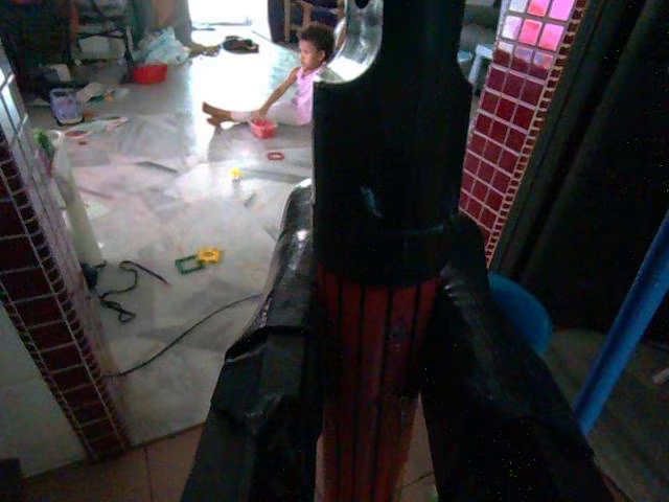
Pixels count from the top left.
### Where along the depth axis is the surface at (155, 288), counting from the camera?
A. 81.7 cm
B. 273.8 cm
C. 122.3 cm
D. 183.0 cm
C

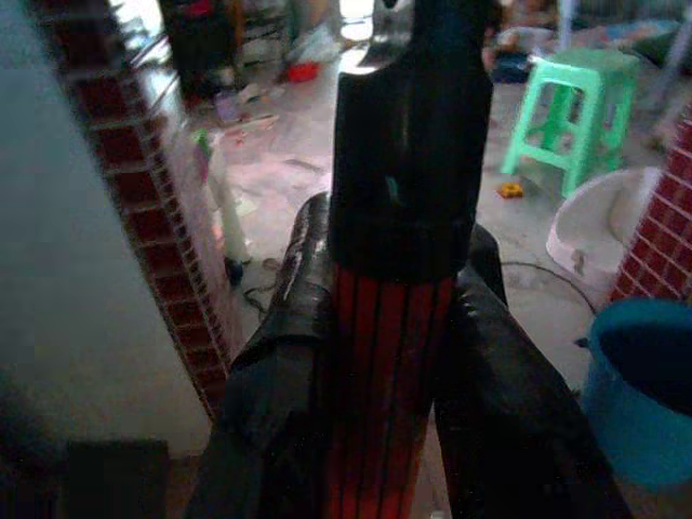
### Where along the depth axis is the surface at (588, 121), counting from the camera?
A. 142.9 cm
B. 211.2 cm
A

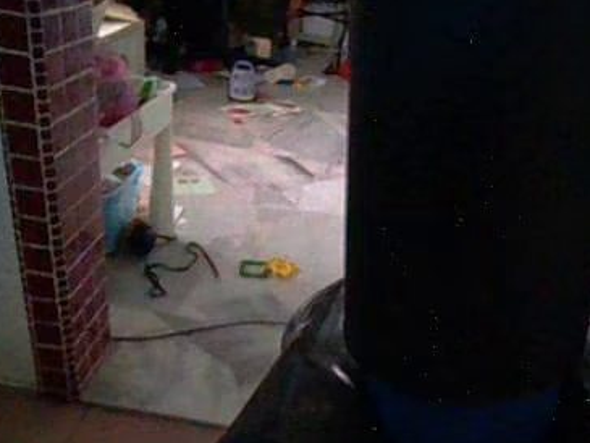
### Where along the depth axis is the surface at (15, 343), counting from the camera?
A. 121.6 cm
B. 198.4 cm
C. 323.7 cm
A

